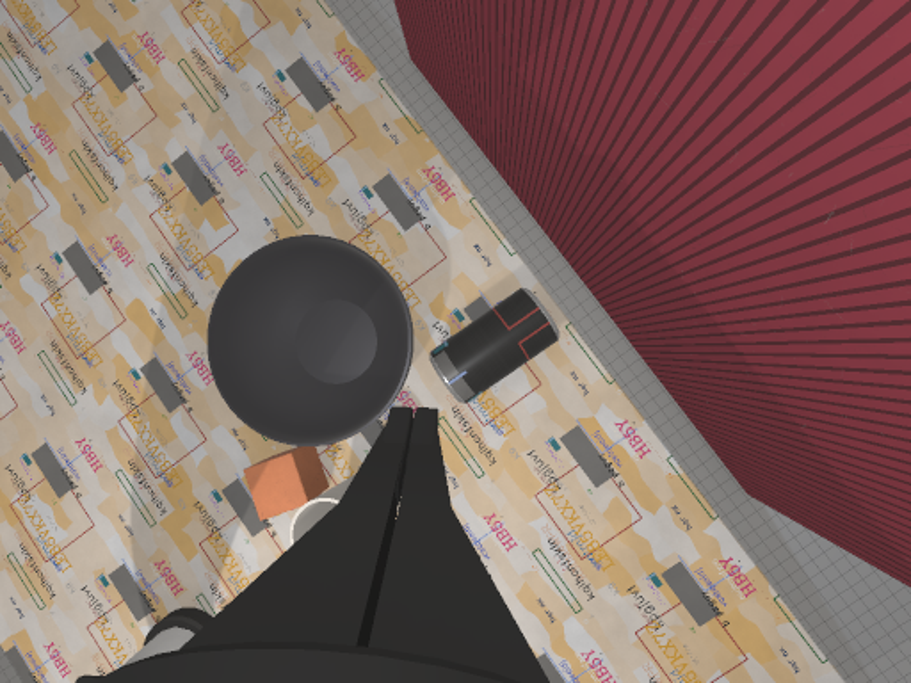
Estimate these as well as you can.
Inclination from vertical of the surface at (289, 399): 47 deg
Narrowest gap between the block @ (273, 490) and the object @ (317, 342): 0.016 meters
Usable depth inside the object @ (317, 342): 0.075 meters
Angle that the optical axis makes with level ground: 85 deg
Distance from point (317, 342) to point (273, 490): 0.162 meters
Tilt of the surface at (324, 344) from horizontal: 0 deg
